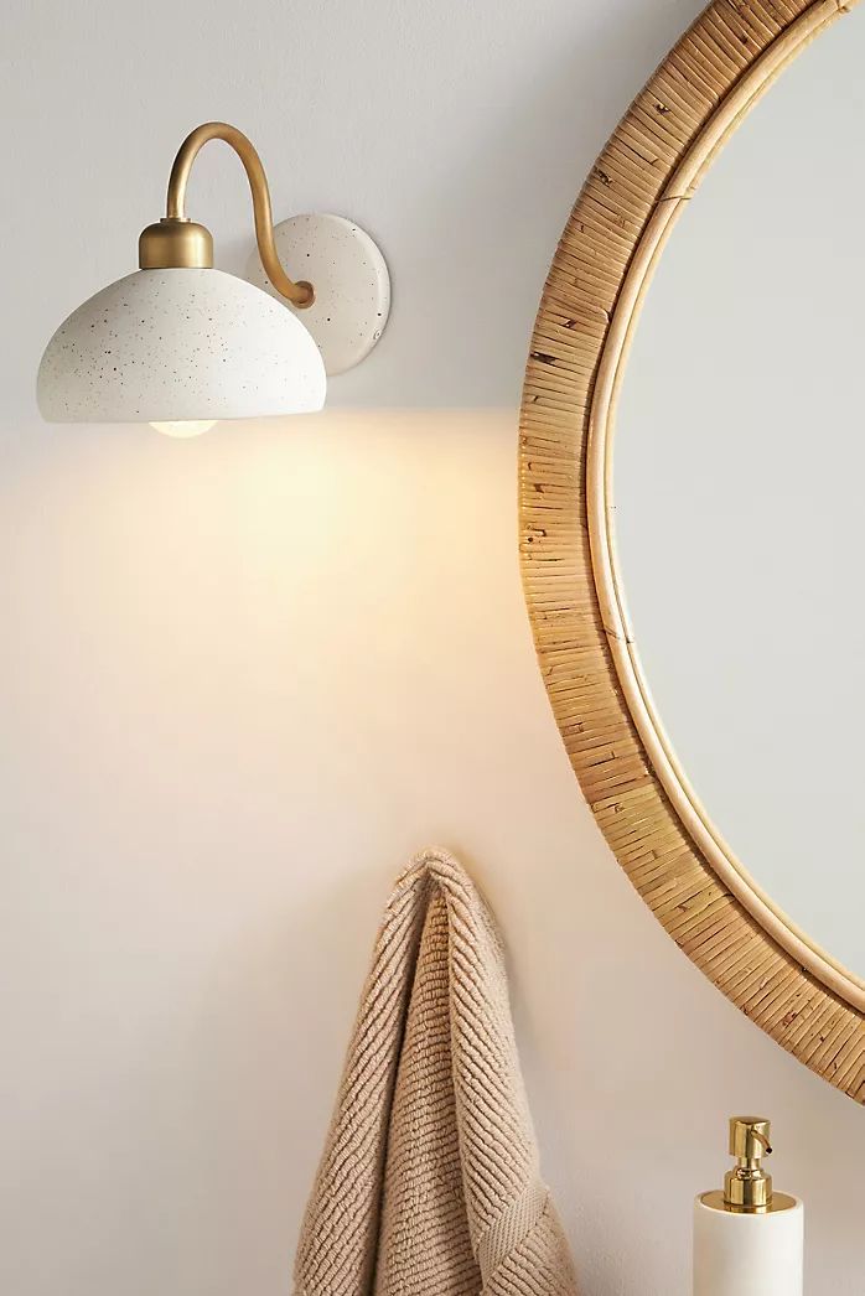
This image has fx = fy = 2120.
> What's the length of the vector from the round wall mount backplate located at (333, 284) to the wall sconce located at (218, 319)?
0.27 m
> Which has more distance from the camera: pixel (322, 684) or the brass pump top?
Pixel (322, 684)
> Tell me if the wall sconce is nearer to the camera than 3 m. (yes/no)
Yes
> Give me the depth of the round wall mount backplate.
1.63 m
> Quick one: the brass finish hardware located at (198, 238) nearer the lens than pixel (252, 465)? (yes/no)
Yes
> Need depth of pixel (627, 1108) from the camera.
1.60 m
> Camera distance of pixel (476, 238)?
1.60 m
